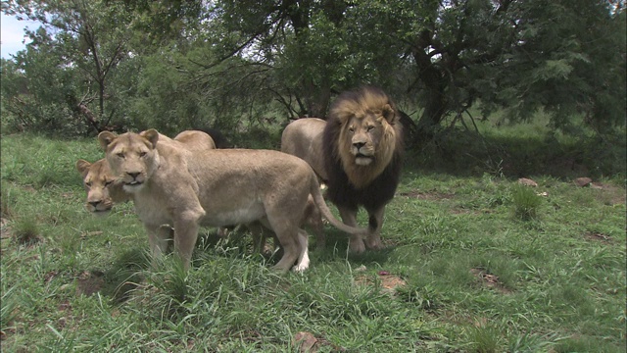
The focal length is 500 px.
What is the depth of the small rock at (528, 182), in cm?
830.5
